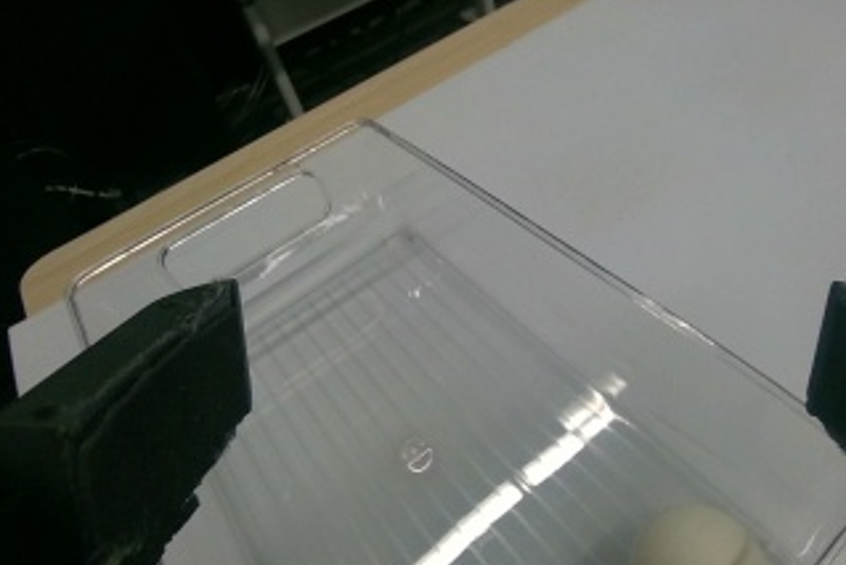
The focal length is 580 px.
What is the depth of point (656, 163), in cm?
35.1
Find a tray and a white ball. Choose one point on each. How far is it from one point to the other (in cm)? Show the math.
Tray: at (499, 409), depth ≈ 25.8 cm
White ball: at (698, 547), depth ≈ 16.9 cm
Offset in the image plane ≈ 5.9 cm
Depth offset = 25.8 - 16.9 = 8.9 cm
Total distance = √(offset in the image plane² + depth offset²) = √(5.9² + 8.9²) = 10.7 cm
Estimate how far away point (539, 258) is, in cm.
31.6
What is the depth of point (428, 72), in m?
0.51
